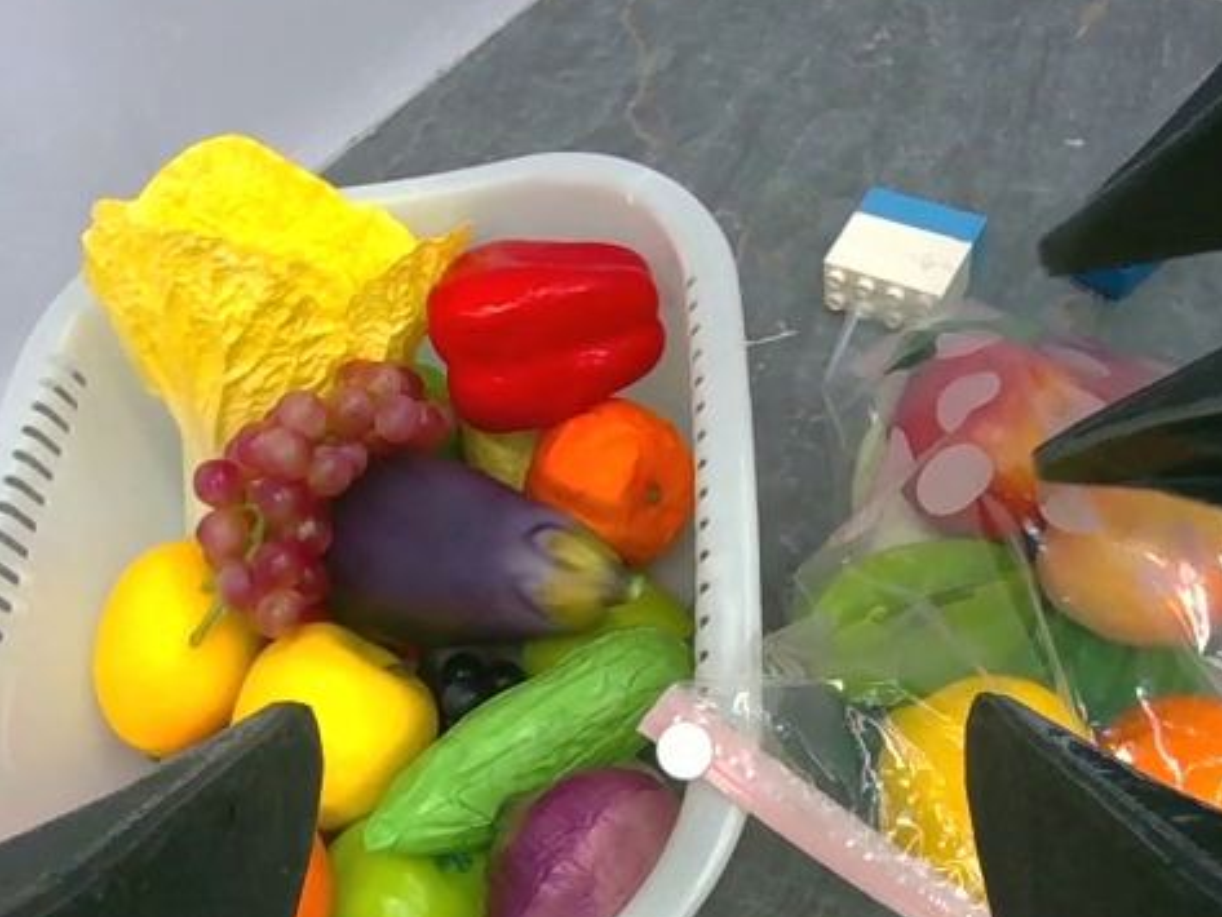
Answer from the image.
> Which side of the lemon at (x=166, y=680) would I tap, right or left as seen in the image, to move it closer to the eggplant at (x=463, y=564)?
Left
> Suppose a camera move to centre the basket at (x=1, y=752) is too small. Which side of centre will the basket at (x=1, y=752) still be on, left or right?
Left
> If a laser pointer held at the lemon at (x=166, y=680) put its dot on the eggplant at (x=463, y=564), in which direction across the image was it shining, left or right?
Right
